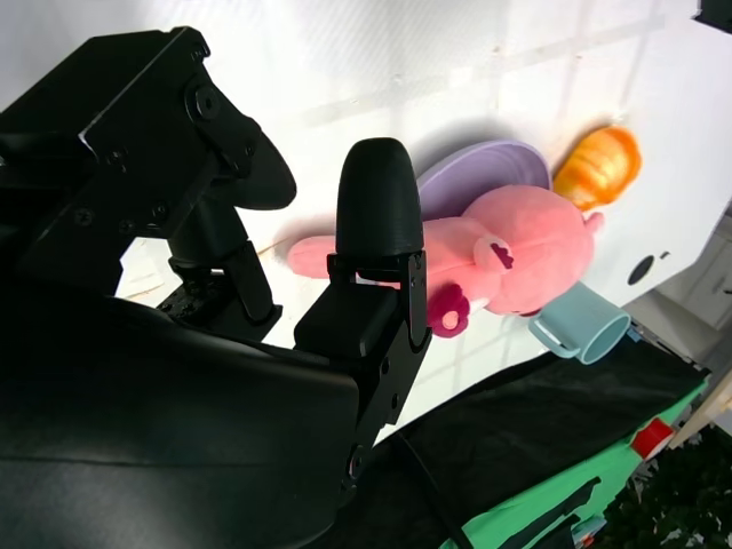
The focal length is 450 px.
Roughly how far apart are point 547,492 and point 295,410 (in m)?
0.948

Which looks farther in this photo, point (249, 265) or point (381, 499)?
point (381, 499)

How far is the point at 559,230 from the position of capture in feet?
1.104

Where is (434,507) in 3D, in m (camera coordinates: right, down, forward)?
(0.118, 0.418, 0.816)

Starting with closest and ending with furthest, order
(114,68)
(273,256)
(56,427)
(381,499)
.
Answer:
1. (56,427)
2. (114,68)
3. (273,256)
4. (381,499)

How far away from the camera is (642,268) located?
696 millimetres

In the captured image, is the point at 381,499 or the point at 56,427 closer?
the point at 56,427

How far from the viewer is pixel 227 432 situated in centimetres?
6.5

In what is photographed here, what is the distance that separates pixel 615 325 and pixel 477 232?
11.99 inches

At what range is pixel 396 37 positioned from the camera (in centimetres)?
27.8

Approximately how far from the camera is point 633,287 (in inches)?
28.53

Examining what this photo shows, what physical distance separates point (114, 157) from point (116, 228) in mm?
11

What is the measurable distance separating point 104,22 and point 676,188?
66.5 cm

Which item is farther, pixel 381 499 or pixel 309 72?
pixel 381 499

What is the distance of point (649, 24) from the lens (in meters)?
0.388

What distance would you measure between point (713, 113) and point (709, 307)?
4.543ft

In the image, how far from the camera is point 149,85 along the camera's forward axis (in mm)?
77

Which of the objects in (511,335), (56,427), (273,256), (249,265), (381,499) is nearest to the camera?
(56,427)

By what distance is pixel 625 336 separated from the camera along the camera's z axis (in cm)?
109.4

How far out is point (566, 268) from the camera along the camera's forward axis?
345 millimetres

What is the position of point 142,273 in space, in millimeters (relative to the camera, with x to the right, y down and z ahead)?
(-143, -2, 283)

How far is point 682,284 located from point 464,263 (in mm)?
1742

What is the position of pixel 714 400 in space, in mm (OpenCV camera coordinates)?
(1252, 447, 1616)
